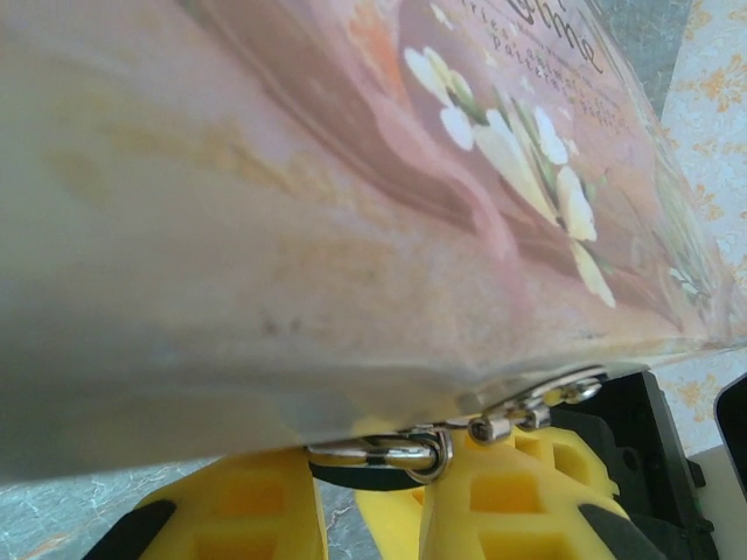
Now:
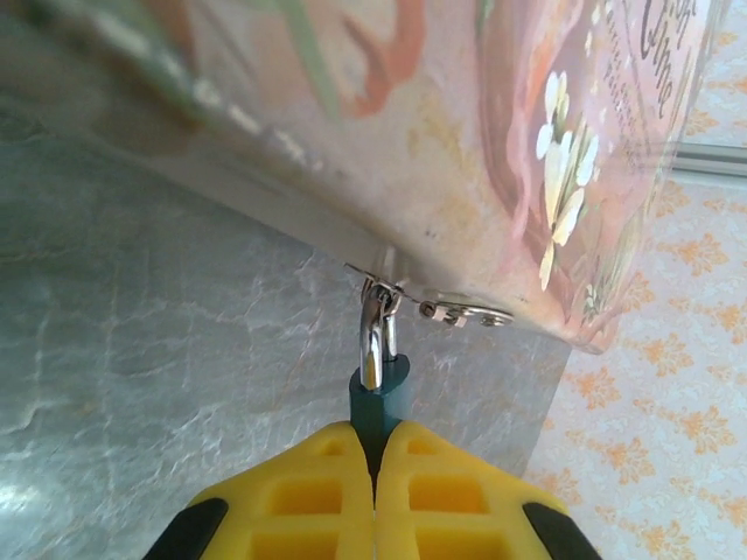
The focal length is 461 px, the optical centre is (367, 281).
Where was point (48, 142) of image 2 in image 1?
out of view
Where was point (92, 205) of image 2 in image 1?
out of view
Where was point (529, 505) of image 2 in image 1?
on the gripper
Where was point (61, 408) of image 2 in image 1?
out of view
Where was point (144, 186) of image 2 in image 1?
out of view
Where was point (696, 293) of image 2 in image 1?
out of view
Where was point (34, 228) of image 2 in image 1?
out of view
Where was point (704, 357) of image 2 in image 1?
out of view
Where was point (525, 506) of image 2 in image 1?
on the gripper
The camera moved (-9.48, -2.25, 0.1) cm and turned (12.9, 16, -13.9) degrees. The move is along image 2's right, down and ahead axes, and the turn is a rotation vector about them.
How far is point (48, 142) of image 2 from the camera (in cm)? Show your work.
In image 1: out of view, so can't triangulate
Estimated depth ≈ 9.0 cm
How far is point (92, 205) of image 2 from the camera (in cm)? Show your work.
In image 1: out of view, so can't triangulate
Estimated depth ≈ 10.0 cm
